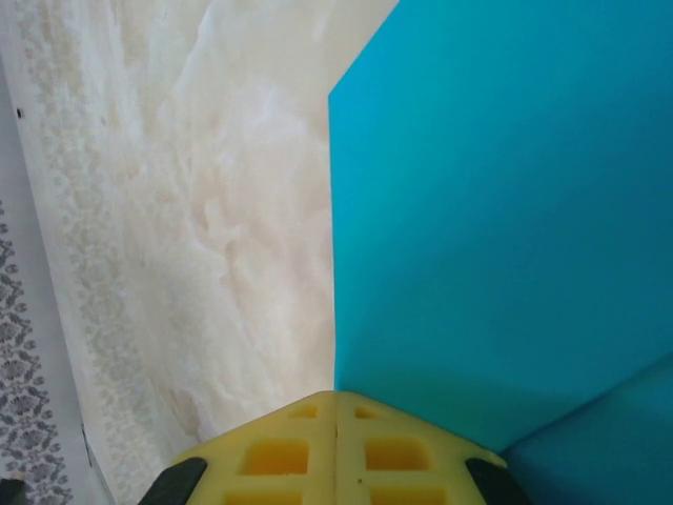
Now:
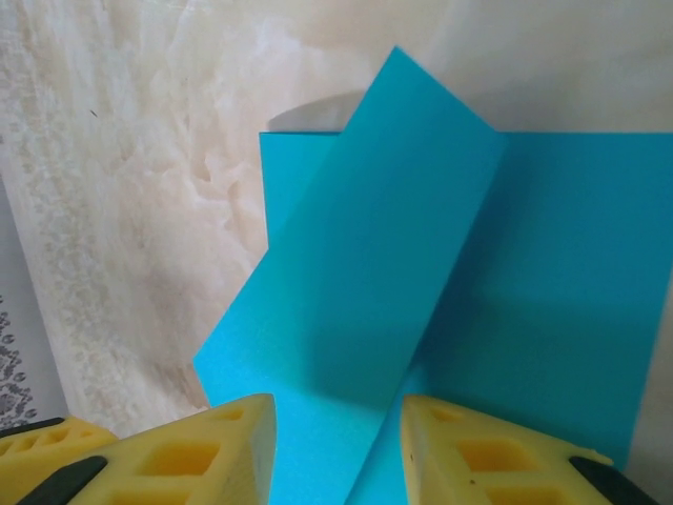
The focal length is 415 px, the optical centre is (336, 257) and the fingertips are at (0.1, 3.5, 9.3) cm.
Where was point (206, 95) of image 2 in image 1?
[209, 145]
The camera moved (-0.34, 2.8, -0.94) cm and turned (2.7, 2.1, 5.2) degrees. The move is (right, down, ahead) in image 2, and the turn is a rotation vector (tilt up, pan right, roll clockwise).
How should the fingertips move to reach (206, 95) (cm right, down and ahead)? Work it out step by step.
Match in image 1: (209, 145)
Lens distortion: small
Without the rotation = (209, 145) rotated by (-2.7, -2.1, -5.2) degrees = (185, 177)
Disparity in y = 177 - 95 = 82 px
Pixels from centre = 177 - 257 = -80 px
Depth = (focal length · move down - pixels from centre · move ahead) / disparity = (415 · 2.8 - (-80) · (-0.94)) / 82 = (1162 - 75.2) / 82 = 1086.8 / 82 = 13.3 cm
Right of the camera = (x - centre x) · depth / focal length = (206 - 336) · 13.3 / 415 = -4.2 cm
Down from the camera = (y - centre y) · depth / focal length = (95 - 257) · 13.3 / 415 = -5.2 cm
Offset = (right, down, depth) - fingertips = (-4.2, -5.2, 13.3) - (0.1, 3.5, 9.3) = (-4.3, -8.7, 4.0) cm
Between the fingers? no
